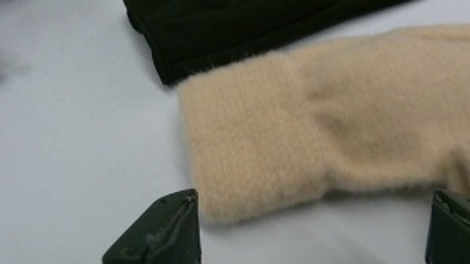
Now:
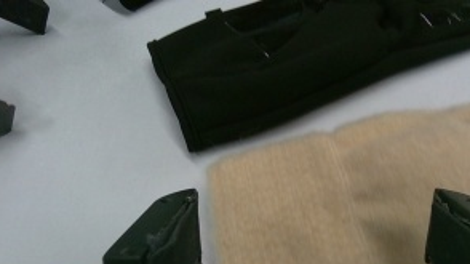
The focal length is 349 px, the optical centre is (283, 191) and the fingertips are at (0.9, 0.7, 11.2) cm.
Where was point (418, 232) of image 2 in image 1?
[359, 118]
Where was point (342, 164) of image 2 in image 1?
[297, 72]
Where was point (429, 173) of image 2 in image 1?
[369, 70]
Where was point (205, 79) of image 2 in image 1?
[176, 18]
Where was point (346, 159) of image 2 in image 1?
[300, 68]
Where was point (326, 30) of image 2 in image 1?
out of view
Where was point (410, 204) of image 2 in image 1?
[353, 95]
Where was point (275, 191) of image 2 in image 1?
[239, 97]
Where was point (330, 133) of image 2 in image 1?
[286, 52]
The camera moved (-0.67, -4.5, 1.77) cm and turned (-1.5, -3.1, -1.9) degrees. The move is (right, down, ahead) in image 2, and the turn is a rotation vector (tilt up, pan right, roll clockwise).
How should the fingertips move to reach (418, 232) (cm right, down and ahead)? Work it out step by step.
Match in image 1: (359, 118)
Lens distortion: small
With the camera's turn undone = (359, 118) rotated by (1.5, 3.1, 1.9) degrees = (382, 110)
Parallax in y = 110 - 232 = -122 px
Pixels from centre = 110 - 191 = -81 px
Depth = (focal length * move down - pixels from centre * move ahead) / parallax = (349 * (-4.5) - (-81) * 1.77) / (-122) = (-1570.5 - (-143.37)) / (-122) = -1427.13 / (-122) = 11.7 cm
Right of the camera = (x - centre x) * depth / focal length = (418 - 283) * 11.7 / 349 = 4.5 cm
Down from the camera = (y - centre y) * depth / focal length = (232 - 191) * 11.7 / 349 = 1.4 cm
From the fingertips = (right, down, depth) - fingertips = (4.5, 1.4, 11.7) - (0.9, 0.7, 11.2) = (3.6, 0.7, 0.5) cm
Would the fingertips close on that exact spot? maybe
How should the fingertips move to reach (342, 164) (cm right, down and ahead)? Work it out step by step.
Match in image 1: (297, 72)
Lens distortion: small
With the camera's turn undone = (297, 72) rotated by (1.5, 3.1, 1.9) degrees = (320, 62)
Parallax in y = 62 - 164 = -102 px
Pixels from centre = 62 - 191 = -129 px
Depth = (focal length * move down - pixels from centre * move ahead) / parallax = (349 * (-4.5) - (-129) * 1.77) / (-102) = (-1570.5 - (-228.33)) / (-102) = -1342.17 / (-102) = 13.2 cm
Right of the camera = (x - centre x) * depth / focal length = (342 - 283) * 13.2 / 349 = 2.2 cm
Down from the camera = (y - centre y) * depth / focal length = (164 - 191) * 13.2 / 349 = -1.0 cm
From the fingertips = (right, down, depth) - fingertips = (2.2, -1.0, 13.2) - (0.9, 0.7, 11.2) = (1.3, -1.7, 2.0) cm
Would the fingertips close on that exact spot? no
